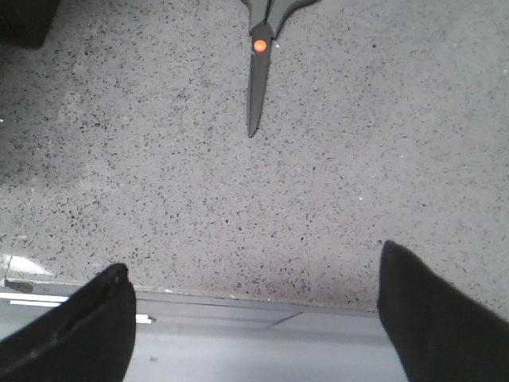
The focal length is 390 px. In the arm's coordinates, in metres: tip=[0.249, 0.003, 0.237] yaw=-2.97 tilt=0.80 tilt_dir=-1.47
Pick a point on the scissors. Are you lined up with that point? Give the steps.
Scissors: pixel (258, 56)
Spot straight below the gripper: (246, 327)
Offset right in the image ~ 0.010 m
Offset up in the image ~ 0.204 m
Image right, in the arm's axes = (cos(yaw), sin(yaw)) = (cos(-2.97), sin(-2.97)) = (-0.985, -0.171)
Image up, in the arm's axes = (-sin(yaw), cos(yaw)) = (0.171, -0.985)
Move = offset right * image right + offset up * image up = 0.010 * (-0.985, -0.171) + 0.204 * (0.171, -0.985) = (0.025, -0.203) m
New position = tip + move = (0.249, 0.003) + (0.025, -0.203) = (0.274, -0.200) m
Length of the move = sqrt(0.025**2 + (-0.203)**2) = 0.205 m
Lined up (within 0.02 m)? 0.205 >= 0.02, so no
